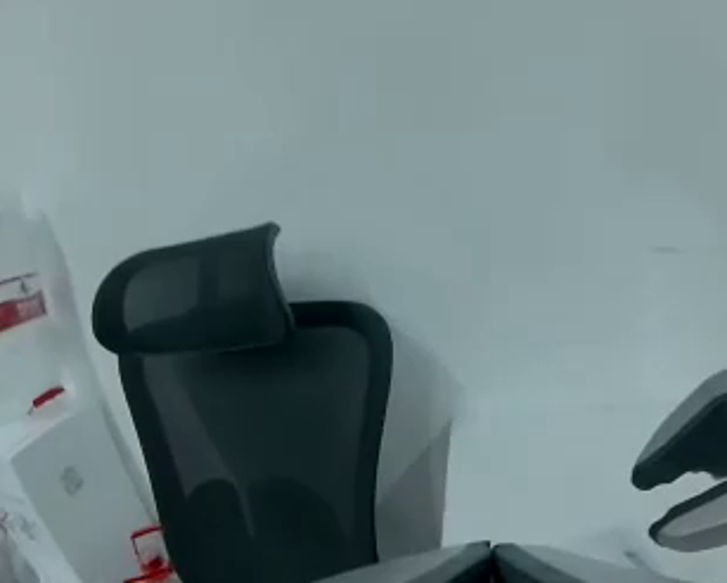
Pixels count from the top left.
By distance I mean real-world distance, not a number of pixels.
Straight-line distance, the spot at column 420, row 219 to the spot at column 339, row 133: 20 centimetres.
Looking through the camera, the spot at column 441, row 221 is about 59 centimetres away.
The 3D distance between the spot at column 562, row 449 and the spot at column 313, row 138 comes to 67 centimetres.
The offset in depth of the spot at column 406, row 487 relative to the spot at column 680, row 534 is 58 centimetres.
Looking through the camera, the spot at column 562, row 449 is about 47 centimetres away.
